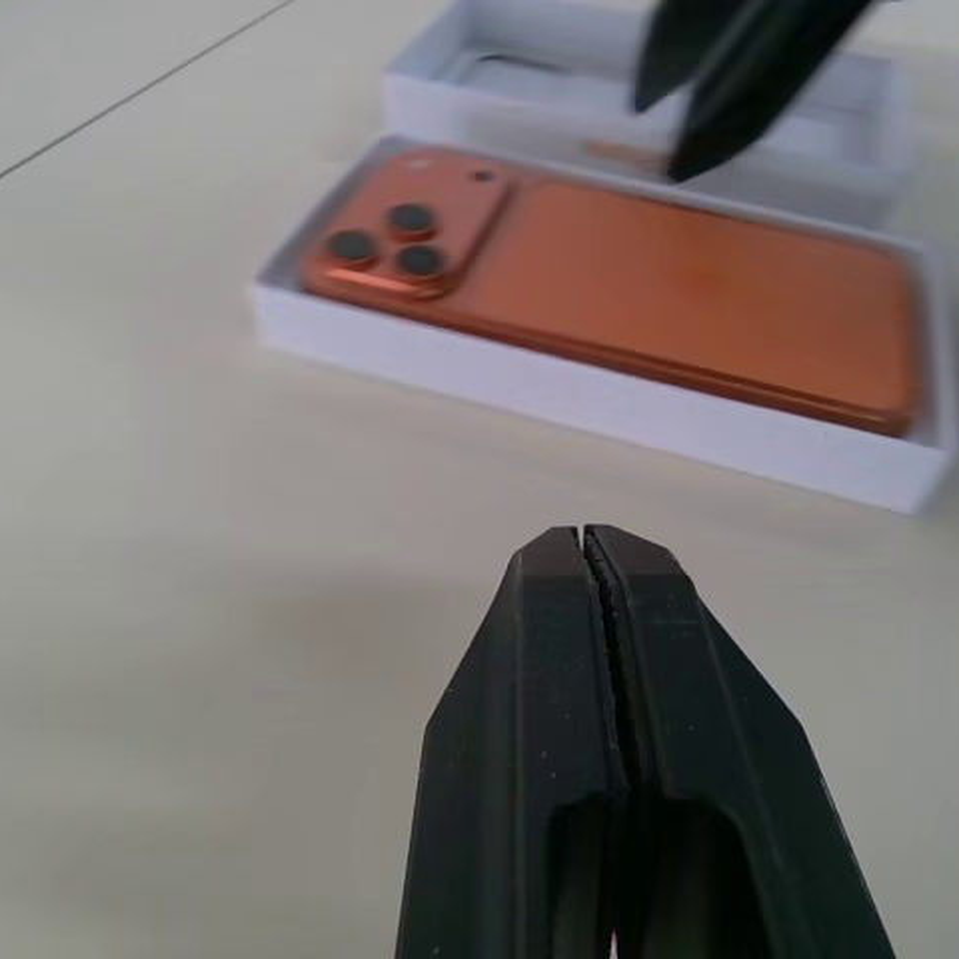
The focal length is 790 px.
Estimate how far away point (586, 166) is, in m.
0.27
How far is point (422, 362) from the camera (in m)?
0.20
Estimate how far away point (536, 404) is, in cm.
19.6
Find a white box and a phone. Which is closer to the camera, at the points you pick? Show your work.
White box: at (528, 78), depth ~ 31.3 cm
Phone: at (714, 294), depth ~ 20.1 cm
Compare the depths: 20.1 < 31.3
Closer: phone
